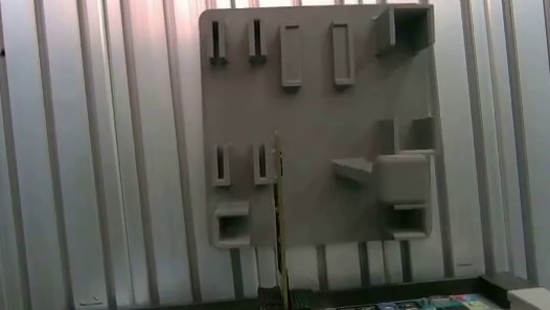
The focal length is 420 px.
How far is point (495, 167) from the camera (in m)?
0.388
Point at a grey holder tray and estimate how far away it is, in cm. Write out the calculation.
Pixel: (334, 79)
Endpoints: (315, 6), (324, 242)
Span in the image = √((324 − 315)² + (242 − 6)²) = 236 px
Actual span ≈ 21.6 cm
Distance = focal length × actual span ÷ span in the image = 420 × 21.6 ÷ 236 = 38.4 cm
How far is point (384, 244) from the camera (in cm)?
38.8
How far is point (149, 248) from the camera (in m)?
0.384
